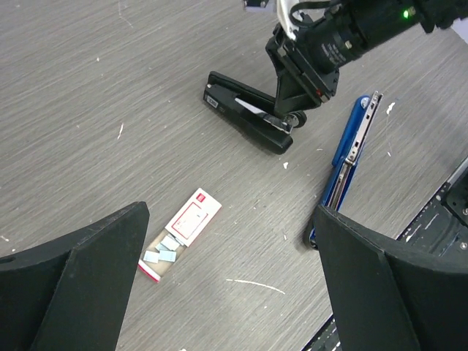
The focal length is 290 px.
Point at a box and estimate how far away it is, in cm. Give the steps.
Position in the image: (186, 226)
Edge pixels: (145, 273), (211, 197)
Apparent size = √((211 - 145)² + (273 - 197)²) = 101 px
Real size ≈ 12.2 cm
Distance from the camera = focal length × real size / apparent size = 290 × 12.2 / 101 = 35.0 cm
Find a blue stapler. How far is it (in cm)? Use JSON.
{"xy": [348, 153], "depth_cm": 42.4}
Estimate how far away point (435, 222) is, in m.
0.447
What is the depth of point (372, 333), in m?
0.088
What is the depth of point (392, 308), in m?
0.077
